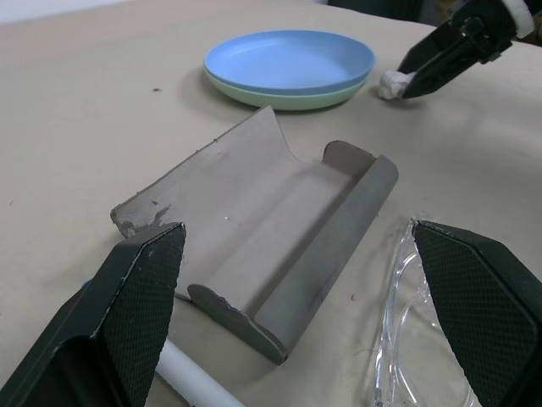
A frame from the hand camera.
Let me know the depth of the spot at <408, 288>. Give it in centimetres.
18.7 cm
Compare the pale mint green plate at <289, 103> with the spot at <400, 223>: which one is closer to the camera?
the spot at <400, 223>
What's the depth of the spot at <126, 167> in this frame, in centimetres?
26.1 cm
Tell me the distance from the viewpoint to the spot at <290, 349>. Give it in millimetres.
140 mm
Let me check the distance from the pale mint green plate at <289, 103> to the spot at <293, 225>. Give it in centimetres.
14.9 cm
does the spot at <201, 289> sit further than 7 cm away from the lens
yes
